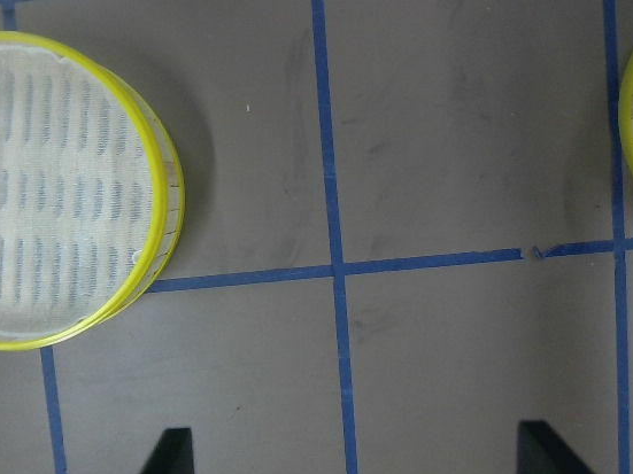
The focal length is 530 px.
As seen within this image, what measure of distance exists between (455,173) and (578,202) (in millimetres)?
107

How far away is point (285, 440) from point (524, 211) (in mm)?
276

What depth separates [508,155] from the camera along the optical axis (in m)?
0.43

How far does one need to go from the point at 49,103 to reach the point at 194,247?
0.490 ft

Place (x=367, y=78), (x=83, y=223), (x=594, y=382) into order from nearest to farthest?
(x=83, y=223)
(x=367, y=78)
(x=594, y=382)

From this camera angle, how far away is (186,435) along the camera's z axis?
0.461ft

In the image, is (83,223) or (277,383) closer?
(83,223)

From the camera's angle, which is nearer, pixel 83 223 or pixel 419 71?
pixel 83 223

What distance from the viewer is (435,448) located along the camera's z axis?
45.4 centimetres

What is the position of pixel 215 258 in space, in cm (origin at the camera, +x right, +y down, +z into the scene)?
(-8.2, 1.8, 43.2)

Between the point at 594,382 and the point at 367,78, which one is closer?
the point at 367,78

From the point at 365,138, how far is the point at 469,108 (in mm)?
87

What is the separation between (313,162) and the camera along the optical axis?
429 mm

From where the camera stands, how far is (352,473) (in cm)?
45.3

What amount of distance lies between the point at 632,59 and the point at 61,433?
1.835ft

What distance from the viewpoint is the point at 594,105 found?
0.43 metres

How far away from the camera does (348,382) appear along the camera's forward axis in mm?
446

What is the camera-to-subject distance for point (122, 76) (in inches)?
16.38

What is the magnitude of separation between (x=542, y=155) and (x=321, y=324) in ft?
0.75

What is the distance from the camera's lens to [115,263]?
40.5 centimetres

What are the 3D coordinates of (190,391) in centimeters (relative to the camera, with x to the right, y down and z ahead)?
(-10.5, 12.9, 44.2)

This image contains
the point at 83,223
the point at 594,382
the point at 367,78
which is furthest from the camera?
the point at 594,382

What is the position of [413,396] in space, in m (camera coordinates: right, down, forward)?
(0.082, 0.135, 0.449)
